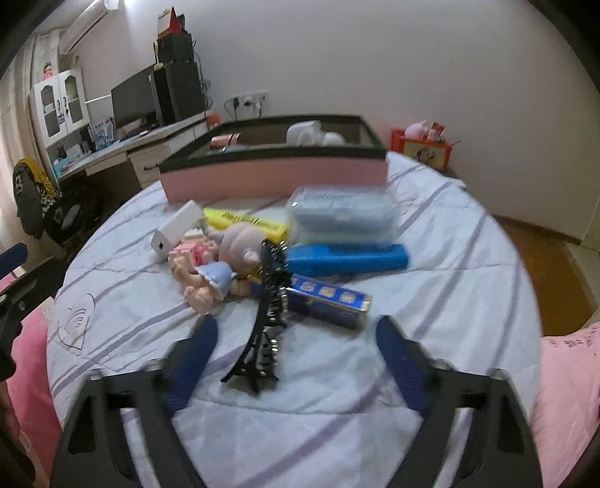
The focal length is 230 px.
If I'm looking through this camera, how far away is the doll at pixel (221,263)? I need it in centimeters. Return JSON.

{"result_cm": 15.5}

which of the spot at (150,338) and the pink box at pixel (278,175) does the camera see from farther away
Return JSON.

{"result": "pink box at pixel (278,175)"}

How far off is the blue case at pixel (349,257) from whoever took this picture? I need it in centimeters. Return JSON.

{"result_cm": 15.9}

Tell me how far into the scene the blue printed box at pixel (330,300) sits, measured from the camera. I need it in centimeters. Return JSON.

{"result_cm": 13.0}

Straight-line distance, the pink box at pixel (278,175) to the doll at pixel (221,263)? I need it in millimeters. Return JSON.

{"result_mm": 129}

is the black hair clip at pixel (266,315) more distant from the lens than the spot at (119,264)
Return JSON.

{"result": false}

